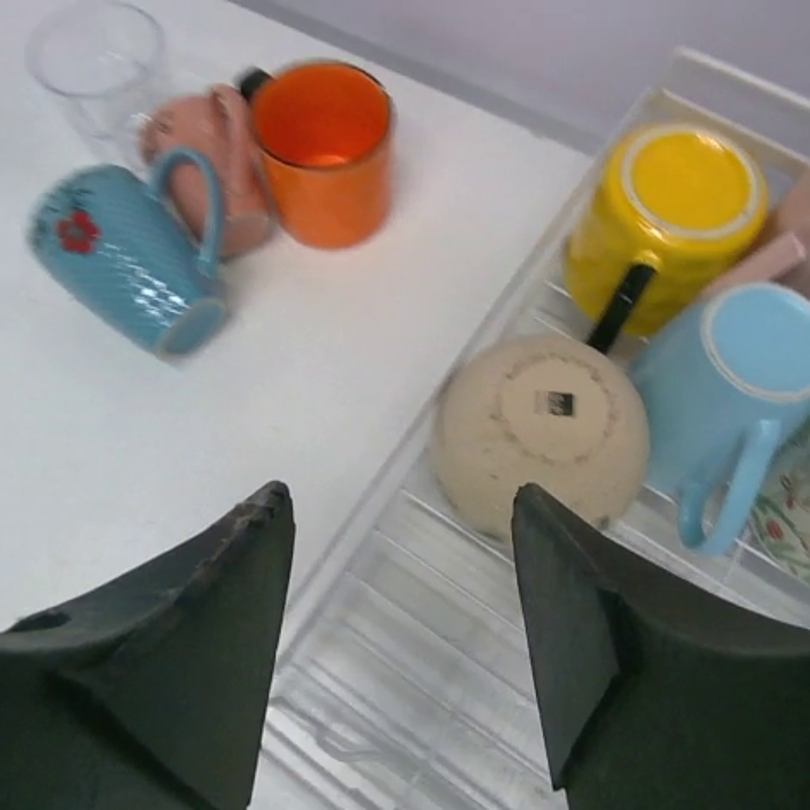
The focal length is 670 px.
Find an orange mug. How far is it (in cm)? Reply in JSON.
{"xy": [324, 116], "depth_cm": 44.5}
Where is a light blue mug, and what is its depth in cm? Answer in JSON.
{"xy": [738, 371], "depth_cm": 27.1}
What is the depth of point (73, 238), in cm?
38.2
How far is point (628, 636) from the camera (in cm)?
7.5
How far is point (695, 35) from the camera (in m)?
0.418
